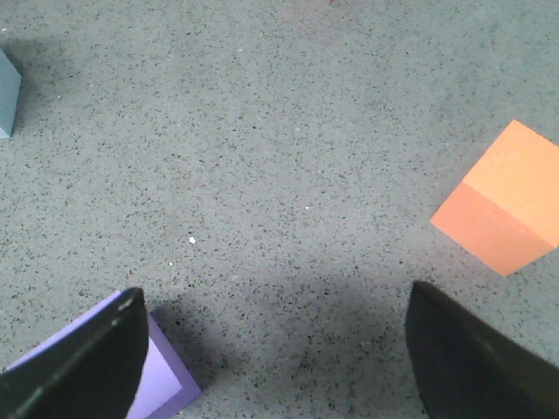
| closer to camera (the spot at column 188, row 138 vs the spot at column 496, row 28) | The spot at column 188, row 138. |
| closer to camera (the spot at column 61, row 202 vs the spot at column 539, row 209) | The spot at column 539, row 209. |
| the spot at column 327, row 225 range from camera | 302 mm. |
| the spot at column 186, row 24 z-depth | 383 mm. |
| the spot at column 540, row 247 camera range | 241 mm. |
